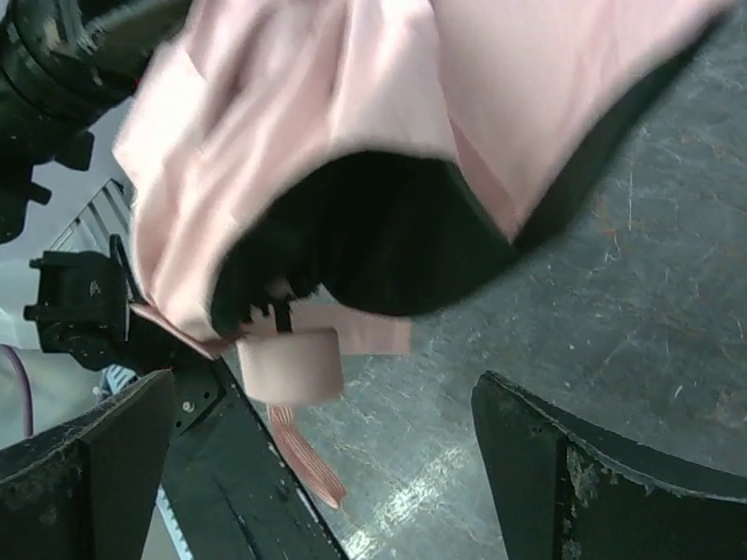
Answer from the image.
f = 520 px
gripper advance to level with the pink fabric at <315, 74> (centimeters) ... 4.1
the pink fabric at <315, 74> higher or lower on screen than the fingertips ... higher
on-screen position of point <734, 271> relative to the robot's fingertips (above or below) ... above
